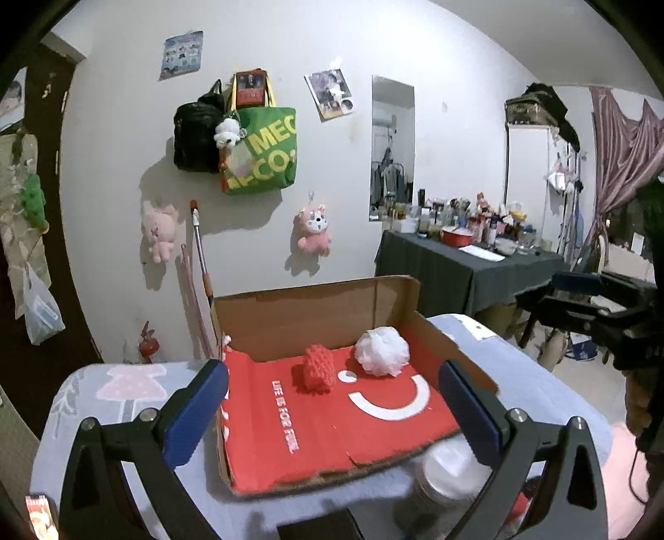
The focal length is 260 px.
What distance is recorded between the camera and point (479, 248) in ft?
3.829

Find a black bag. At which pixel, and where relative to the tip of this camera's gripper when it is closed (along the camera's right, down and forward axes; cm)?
(194, 138), offset (-52.9, -60.7, 61.9)

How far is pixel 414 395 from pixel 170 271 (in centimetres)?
121.7

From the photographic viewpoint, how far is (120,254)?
0.952m

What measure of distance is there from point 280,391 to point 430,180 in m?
1.491

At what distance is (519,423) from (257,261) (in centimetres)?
128.0

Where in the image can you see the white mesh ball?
[382, 351]

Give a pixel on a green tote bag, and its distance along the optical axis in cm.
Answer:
(261, 153), 87.0 cm

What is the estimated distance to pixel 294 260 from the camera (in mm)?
1315

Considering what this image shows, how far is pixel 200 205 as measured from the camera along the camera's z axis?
103.4cm

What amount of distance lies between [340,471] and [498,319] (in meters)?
1.578

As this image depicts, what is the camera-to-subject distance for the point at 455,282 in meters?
0.939

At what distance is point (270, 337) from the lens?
424 millimetres

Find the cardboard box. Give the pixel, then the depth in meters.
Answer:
(315, 312), 0.435 meters

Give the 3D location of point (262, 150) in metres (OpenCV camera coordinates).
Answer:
(-0.277, -0.536, 0.867)

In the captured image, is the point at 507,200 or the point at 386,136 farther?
the point at 507,200

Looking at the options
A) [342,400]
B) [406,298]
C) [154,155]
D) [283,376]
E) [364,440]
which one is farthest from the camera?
[154,155]

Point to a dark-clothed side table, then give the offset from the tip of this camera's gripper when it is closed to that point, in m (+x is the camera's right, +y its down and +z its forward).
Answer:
(464, 270), offset (0.504, -0.101, 0.750)

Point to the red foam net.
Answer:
(317, 367)

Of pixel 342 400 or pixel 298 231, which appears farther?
pixel 298 231

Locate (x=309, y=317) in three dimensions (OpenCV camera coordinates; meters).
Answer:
(-0.040, 0.050, 0.435)

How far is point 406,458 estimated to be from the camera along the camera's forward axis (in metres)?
0.263

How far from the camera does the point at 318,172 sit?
1174 millimetres
